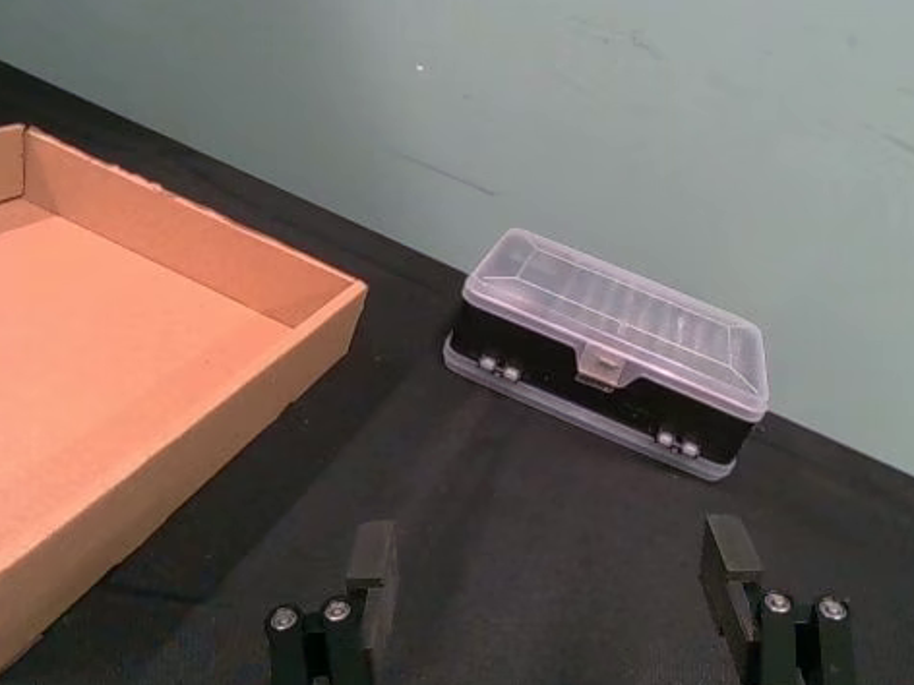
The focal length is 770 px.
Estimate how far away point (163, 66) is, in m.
0.84
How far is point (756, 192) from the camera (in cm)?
66.6
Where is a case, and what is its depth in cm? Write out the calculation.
Position in the image: (612, 345)
Opposite edges: (462, 291), (764, 416)
Size in the image = √((764 − 462)² + (416 − 291)²) = 327 px
Actual size ≈ 15.1 cm
Distance = focal length × actual size ÷ size in the image = 770 × 15.1 ÷ 327 = 35.6 cm
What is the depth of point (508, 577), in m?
0.28
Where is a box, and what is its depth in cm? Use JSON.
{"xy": [165, 453], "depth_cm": 23.0}
